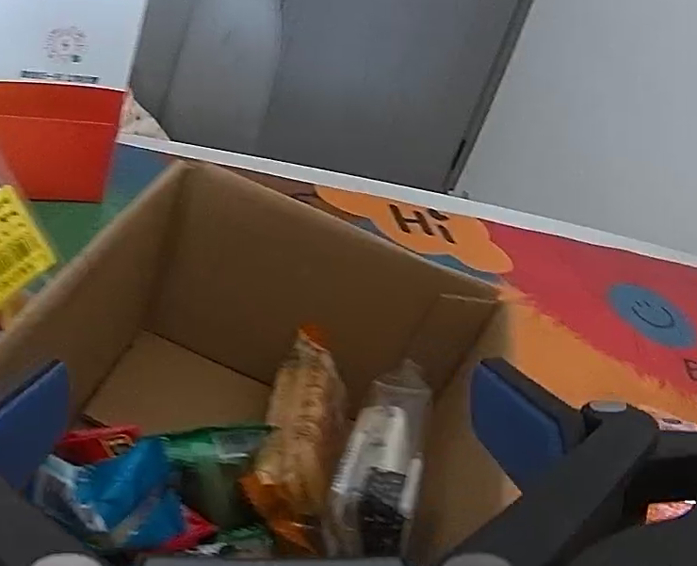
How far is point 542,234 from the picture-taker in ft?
2.077

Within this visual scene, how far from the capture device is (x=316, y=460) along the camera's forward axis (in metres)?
0.260

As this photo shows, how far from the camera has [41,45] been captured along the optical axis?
351 millimetres

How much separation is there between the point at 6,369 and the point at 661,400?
1.431 feet

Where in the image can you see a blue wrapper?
(111, 489)

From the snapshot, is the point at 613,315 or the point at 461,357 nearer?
the point at 461,357

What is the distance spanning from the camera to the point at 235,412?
1.053ft

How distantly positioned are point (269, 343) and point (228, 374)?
1.13 inches

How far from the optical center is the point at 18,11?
331mm

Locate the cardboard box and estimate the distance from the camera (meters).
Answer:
(185, 284), 0.324 meters

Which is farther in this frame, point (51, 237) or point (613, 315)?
point (613, 315)

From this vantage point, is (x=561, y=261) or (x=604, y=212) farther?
(x=604, y=212)

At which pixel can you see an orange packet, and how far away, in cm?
(302, 428), 26.9 cm

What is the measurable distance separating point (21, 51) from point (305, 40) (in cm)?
167.9

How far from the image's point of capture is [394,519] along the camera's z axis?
22.9cm

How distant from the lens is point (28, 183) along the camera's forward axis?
1.313 ft

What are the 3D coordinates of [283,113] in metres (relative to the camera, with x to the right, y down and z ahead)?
(-0.193, -0.505, 2.049)

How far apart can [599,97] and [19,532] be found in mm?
1737

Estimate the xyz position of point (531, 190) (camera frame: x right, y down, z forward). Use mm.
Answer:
(501, -242, 1857)

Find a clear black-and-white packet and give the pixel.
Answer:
[379, 463]

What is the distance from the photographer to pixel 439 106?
213.5 cm
